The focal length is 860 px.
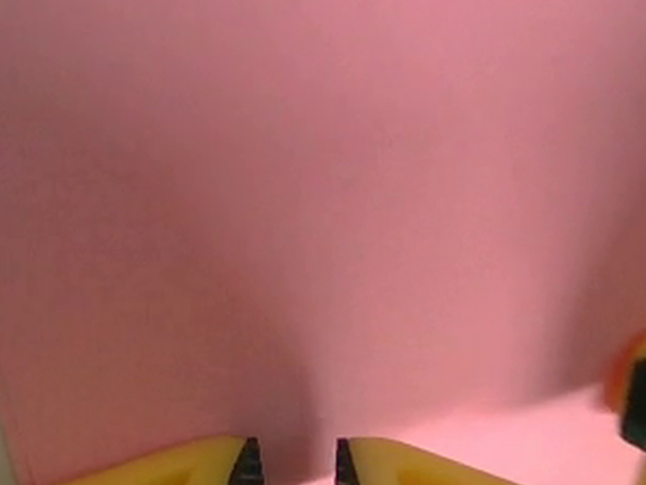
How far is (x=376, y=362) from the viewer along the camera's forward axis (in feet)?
0.339

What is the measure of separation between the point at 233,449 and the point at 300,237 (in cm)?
2.3

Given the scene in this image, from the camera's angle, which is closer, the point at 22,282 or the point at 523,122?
the point at 22,282

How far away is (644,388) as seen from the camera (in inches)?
4.61

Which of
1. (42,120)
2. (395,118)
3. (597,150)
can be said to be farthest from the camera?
(597,150)

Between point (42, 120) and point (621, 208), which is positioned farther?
point (621, 208)

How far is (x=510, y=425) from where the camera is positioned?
12.3cm

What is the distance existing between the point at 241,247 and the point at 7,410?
0.027 metres

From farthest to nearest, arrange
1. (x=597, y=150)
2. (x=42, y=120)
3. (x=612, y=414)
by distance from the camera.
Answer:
1. (x=612, y=414)
2. (x=597, y=150)
3. (x=42, y=120)

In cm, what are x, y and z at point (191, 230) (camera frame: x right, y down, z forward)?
(-1.3, -0.1, 8.3)

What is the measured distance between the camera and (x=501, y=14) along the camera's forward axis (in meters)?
0.100

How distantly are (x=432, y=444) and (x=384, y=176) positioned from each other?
0.039m

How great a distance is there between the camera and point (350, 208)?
0.308ft

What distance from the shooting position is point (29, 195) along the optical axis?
2.83 inches

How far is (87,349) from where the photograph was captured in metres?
0.080

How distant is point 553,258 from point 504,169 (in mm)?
19

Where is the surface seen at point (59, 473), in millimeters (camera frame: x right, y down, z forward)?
(-25, 22, 82)

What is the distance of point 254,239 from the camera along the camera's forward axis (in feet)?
0.287

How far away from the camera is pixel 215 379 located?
0.295 ft

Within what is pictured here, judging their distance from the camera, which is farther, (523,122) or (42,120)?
(523,122)

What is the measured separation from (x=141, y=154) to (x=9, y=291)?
17 millimetres

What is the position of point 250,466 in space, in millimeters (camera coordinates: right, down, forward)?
(-7, 22, 88)
